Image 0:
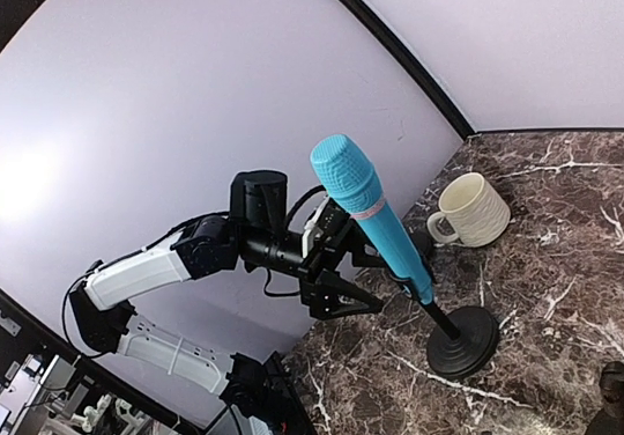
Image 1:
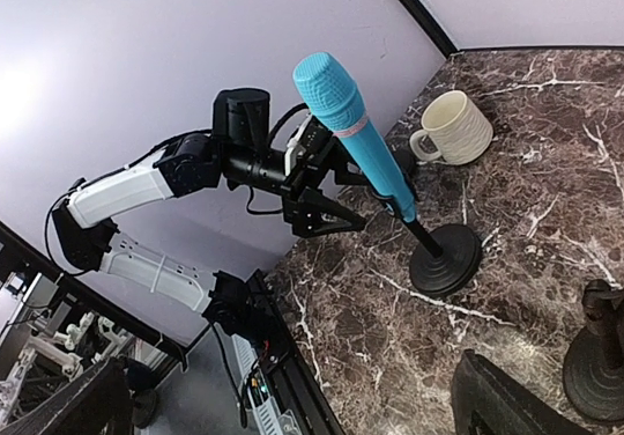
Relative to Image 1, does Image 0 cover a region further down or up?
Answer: up
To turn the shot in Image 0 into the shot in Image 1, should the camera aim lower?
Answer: yes
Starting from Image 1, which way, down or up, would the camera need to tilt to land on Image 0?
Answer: up
